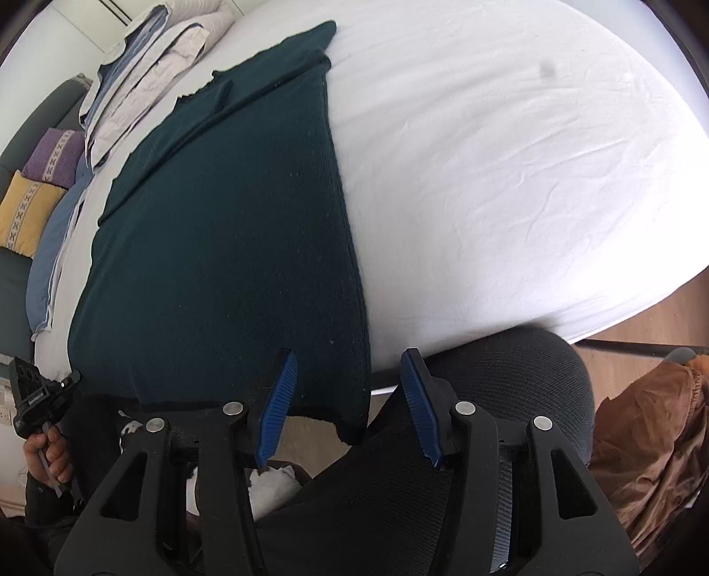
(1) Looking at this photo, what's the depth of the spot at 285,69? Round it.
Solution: About 23 cm
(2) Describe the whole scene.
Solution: A dark green garment is spread out on a white-covered surface, seen through a wide-angle camera with black gripper jaws in the foreground. Folded fabric and some cushions are at the upper left, and a hand holds a black device at the lower left. Crumpled brown fabric lies at the lower right, near a wood-coloured floor.
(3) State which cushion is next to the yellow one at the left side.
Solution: A purple cushion is next to the yellow one.
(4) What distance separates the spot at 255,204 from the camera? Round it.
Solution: About 18 cm
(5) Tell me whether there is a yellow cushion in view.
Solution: Yes, there is.
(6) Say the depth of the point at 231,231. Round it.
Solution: About 18 cm
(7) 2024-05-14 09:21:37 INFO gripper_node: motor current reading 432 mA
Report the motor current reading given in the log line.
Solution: The motor current reading is 432 mA.
